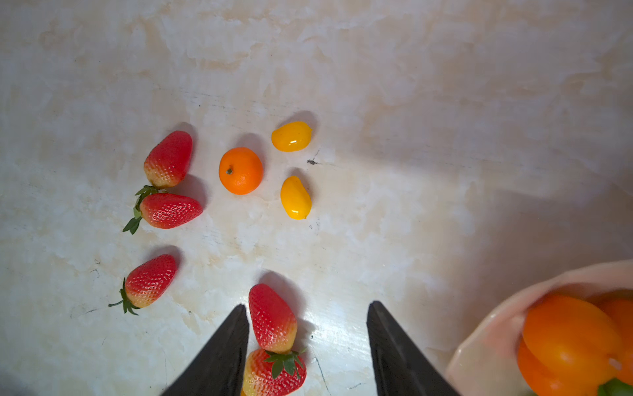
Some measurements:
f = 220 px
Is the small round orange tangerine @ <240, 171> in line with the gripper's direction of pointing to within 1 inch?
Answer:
no
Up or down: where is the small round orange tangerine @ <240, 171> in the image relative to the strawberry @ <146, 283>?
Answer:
up
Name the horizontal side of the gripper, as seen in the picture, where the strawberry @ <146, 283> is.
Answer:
left
